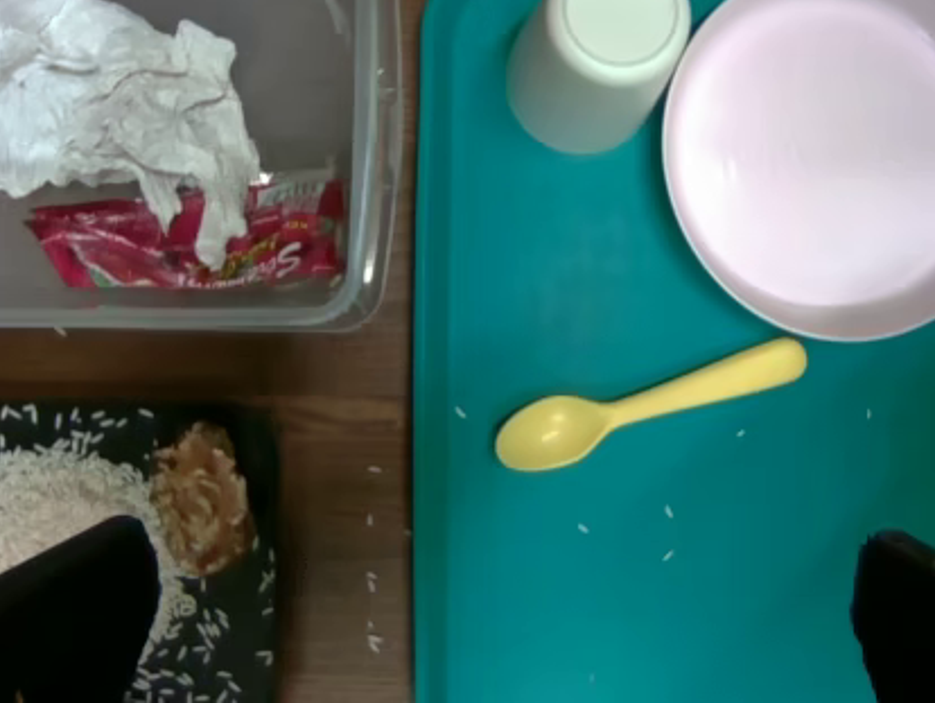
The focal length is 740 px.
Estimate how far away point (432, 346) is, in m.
0.353
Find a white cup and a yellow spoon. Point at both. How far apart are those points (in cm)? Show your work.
White cup: at (604, 35), depth ≈ 27.9 cm
Yellow spoon: at (554, 432), depth ≈ 35.0 cm
Difference across the image ≈ 16.5 cm
Depth difference = 35.0 - 27.9 = 7.1 cm
Distance = √(difference across the image² + depth difference²) = √(16.5² + 7.1²) = 18.0 cm
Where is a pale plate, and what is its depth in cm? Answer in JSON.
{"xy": [845, 134], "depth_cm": 37.5}
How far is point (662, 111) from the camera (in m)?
0.368
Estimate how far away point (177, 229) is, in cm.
31.6
